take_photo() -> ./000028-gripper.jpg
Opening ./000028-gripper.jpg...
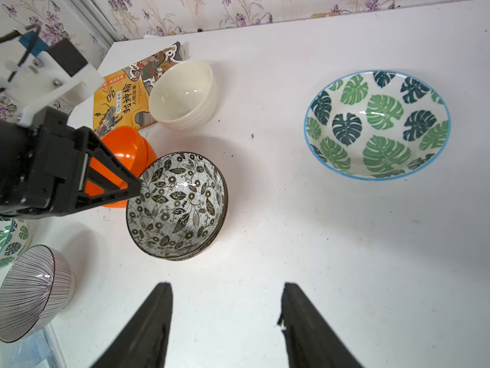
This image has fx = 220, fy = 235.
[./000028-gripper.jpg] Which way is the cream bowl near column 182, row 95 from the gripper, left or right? Left.
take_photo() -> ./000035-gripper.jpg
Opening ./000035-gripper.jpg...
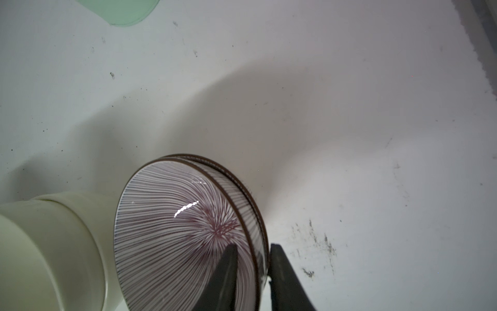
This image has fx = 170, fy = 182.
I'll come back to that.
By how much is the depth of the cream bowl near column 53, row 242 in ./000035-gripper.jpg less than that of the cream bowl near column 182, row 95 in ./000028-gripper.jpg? 28.6 centimetres.
